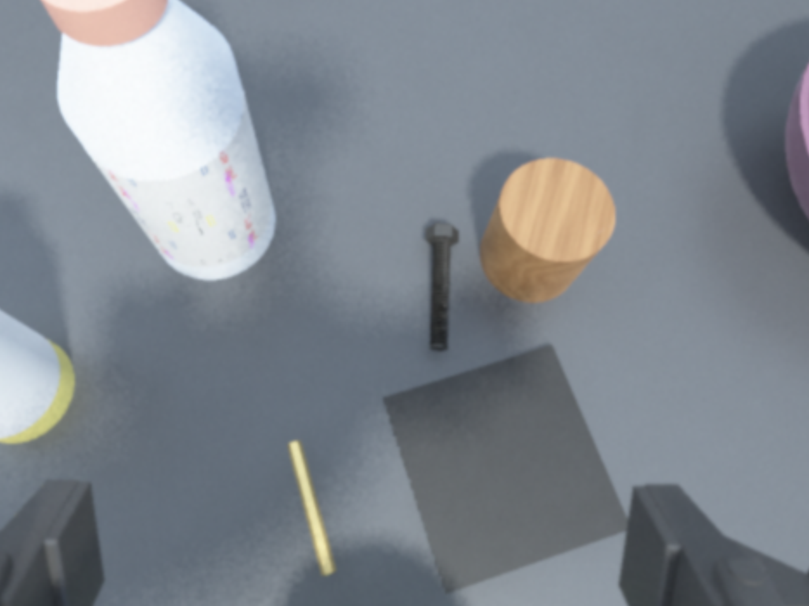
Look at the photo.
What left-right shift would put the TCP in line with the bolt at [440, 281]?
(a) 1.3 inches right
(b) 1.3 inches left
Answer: a
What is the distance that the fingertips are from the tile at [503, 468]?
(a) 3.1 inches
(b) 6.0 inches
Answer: b
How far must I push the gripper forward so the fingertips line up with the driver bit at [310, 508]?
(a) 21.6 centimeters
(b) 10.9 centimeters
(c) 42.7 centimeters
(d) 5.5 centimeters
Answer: b
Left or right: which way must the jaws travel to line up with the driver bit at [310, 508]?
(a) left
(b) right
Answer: a
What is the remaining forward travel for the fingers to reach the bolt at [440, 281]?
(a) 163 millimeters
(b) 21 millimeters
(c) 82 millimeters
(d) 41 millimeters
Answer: a
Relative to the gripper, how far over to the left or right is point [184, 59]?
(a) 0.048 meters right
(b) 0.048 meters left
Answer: b
